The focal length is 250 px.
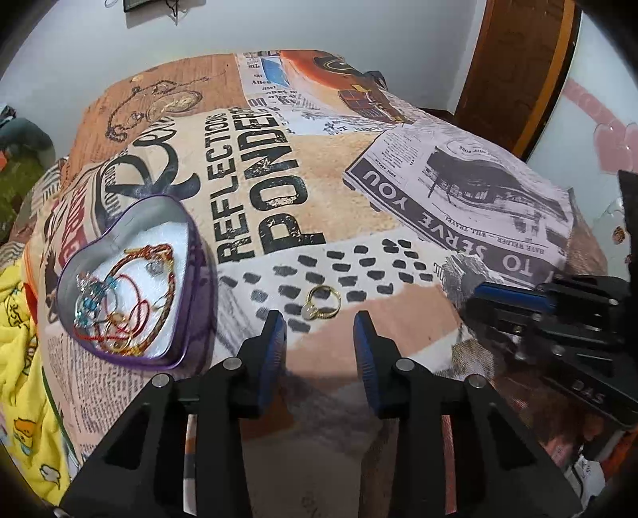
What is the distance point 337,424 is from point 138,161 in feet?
0.825

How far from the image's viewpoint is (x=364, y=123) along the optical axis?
251 mm

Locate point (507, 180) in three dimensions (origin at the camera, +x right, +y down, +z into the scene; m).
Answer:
(0.193, -0.079, 0.188)

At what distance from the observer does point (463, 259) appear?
0.560ft

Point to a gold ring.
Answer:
(322, 305)

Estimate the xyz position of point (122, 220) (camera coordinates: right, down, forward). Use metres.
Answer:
(-0.120, -0.022, 0.111)

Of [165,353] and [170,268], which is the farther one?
[170,268]

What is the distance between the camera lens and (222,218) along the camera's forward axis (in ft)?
0.514

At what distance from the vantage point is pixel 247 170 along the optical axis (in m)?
0.174

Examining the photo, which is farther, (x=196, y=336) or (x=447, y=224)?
(x=447, y=224)

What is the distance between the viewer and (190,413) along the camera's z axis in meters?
0.061

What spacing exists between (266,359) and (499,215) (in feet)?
0.720

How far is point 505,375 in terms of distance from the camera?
0.113 meters

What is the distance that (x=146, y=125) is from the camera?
1.106 ft

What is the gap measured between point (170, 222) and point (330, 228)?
0.102 metres

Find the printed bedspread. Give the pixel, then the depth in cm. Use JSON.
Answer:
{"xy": [359, 223], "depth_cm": 17.3}

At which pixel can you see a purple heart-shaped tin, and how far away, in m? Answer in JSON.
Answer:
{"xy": [132, 287], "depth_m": 0.099}

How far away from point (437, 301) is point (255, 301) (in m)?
0.113

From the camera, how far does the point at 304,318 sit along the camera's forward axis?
0.130m
